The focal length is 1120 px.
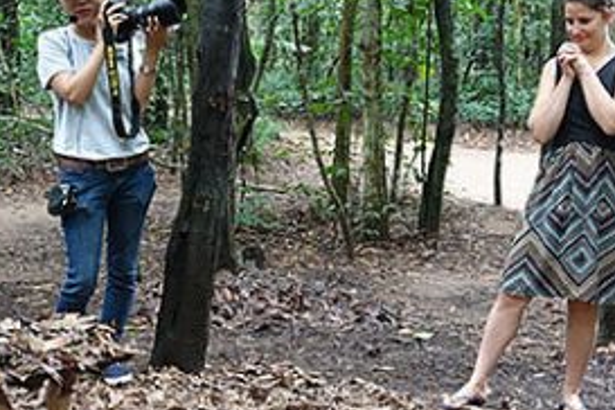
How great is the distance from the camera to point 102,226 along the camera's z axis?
5343 millimetres

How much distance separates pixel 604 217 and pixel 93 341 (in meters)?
2.46

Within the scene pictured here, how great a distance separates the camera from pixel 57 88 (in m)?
5.18

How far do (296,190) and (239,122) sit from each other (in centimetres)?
307

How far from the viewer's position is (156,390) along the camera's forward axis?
4998mm

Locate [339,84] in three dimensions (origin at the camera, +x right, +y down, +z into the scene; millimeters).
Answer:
(314, -1200, 11322)

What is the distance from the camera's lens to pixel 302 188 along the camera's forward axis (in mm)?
11408

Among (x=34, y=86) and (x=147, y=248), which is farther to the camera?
(x=34, y=86)

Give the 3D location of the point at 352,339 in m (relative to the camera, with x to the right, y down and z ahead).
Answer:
(0.29, 0.86, 7.11)

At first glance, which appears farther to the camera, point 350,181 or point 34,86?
point 34,86

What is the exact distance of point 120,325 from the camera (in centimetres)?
557

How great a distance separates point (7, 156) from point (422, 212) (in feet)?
21.7

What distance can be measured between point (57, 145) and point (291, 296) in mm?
3077

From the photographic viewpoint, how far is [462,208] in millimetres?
13843

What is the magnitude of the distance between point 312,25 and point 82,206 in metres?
12.5

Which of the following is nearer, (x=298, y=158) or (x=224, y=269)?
(x=224, y=269)

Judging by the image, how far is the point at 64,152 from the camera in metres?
5.22

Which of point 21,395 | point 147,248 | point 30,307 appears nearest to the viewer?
point 21,395

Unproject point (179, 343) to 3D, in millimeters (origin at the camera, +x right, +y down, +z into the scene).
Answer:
(-615, 663, 5313)

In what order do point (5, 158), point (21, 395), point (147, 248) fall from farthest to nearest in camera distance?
point (5, 158) → point (147, 248) → point (21, 395)

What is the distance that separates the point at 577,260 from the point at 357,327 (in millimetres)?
2793

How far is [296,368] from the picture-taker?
19.9 feet

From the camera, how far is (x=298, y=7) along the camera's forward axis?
472 inches
